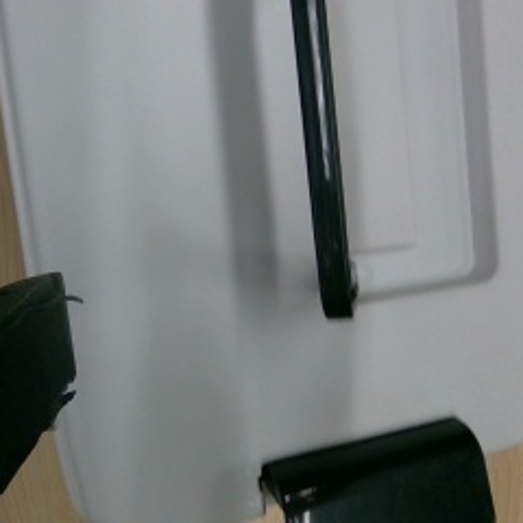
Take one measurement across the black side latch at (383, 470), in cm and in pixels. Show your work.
Physical size ≈ 7.1 cm
Edges: (262, 470), (487, 470)
Size in pixels = 487 - 262 = 225 px
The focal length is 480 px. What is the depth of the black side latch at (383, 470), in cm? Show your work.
Distance = focal length * physical size / size in pixels = 480 * 7.1 / 225 = 15.1 cm
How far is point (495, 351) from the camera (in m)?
0.16
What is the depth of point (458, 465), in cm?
14.5
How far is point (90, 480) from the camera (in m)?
0.13
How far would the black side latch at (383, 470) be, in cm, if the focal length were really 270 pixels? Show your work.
Distance = focal length * physical size / size in pixels = 270 * 7.1 / 225 = 8.5 cm
